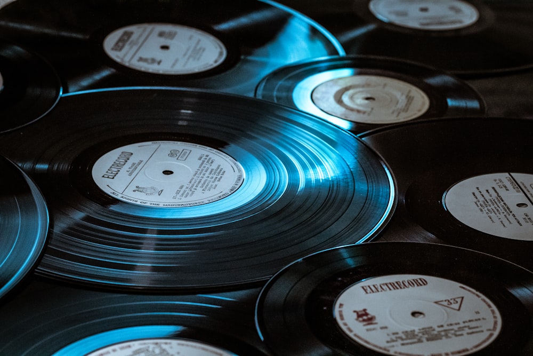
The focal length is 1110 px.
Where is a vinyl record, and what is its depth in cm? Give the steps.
Pixel: (369, 91)
Edge pixels: (258, 85), (482, 101)
Size in pixels = sqrt((482 - 258)**2 + (101 - 85)**2) = 225 px
Real size ~ 17.4 cm
Depth = focal length * real size / size in pixels = 1110 * 17.4 / 225 = 85.8 cm
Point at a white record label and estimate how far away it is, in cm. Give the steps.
Pixel: (168, 174)
Edge pixels: (92, 173), (243, 176)
Size in pixels = sqrt((243 - 92)**2 + (176 - 173)**2) = 151 px
Real size ~ 10.0 cm
Depth = focal length * real size / size in pixels = 1110 * 10.0 / 151 = 73.5 cm
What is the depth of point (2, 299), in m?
0.619
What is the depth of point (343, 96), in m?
0.853
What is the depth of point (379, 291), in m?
0.633
